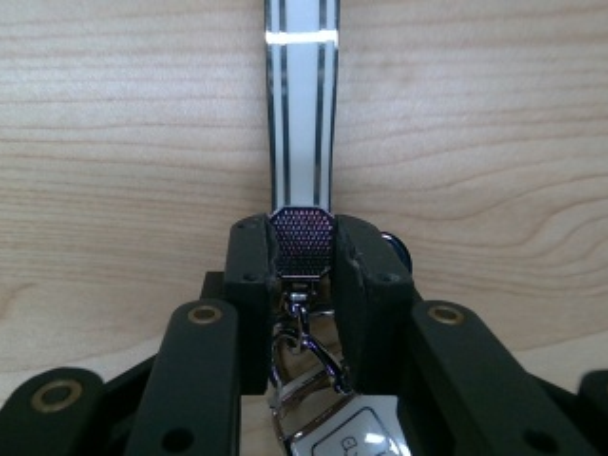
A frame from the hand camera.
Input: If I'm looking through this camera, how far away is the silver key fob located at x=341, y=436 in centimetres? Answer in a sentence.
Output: It's 9.1 centimeters away.
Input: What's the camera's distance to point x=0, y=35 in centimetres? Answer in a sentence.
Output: It's 10.1 centimeters away.
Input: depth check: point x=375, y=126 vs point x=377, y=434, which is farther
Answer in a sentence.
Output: The farther one is point x=375, y=126.
